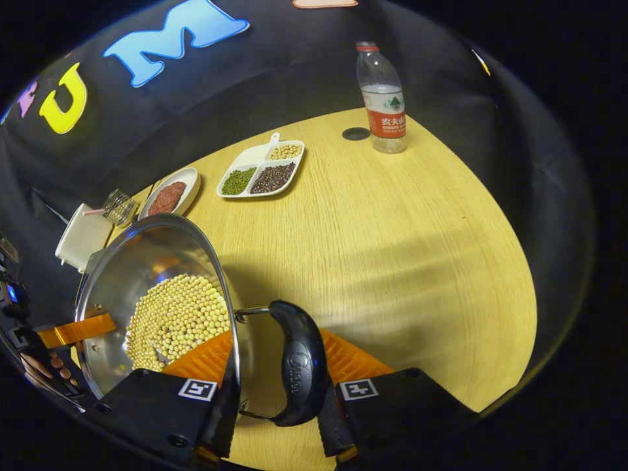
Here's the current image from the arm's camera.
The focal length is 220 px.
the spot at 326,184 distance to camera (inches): 12.2
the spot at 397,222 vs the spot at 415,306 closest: spot at 415,306
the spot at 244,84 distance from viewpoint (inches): 14.4
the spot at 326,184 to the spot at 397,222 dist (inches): 5.0
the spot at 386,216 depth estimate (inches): 9.9
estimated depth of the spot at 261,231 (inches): 11.5
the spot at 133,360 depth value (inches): 5.6
